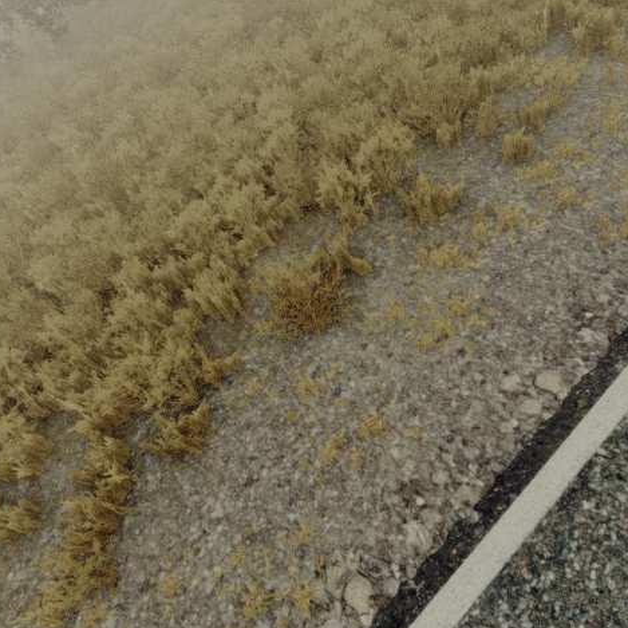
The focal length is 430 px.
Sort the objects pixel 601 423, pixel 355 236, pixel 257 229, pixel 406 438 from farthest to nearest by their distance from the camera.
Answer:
pixel 257 229 > pixel 355 236 > pixel 406 438 > pixel 601 423

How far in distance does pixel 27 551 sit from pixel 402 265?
4.13m

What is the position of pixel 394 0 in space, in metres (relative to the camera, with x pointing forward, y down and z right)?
(8.61, -6.26, 1.62)

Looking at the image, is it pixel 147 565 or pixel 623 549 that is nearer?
pixel 623 549

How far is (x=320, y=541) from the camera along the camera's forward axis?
2.94 meters

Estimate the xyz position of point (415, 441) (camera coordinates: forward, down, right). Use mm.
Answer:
(3159, 953, 764)

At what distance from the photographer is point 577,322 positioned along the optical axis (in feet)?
10.9

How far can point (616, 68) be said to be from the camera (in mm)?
5203

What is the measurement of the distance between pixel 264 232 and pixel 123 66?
8.66m

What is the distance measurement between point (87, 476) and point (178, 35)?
456 inches

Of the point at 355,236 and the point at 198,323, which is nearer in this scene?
the point at 198,323

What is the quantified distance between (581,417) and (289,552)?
218 centimetres

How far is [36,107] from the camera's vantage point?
1113 centimetres

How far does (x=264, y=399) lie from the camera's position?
12.2 ft

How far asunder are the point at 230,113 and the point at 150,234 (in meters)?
3.03

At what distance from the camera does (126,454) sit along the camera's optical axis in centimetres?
385

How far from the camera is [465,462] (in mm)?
2931

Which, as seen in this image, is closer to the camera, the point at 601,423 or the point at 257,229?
the point at 601,423

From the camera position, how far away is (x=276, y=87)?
729cm

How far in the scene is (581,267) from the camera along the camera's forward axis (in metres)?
3.63

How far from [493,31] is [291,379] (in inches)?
254

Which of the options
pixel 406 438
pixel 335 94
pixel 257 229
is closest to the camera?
pixel 406 438

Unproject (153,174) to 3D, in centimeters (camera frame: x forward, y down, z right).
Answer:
(698, -222, -255)
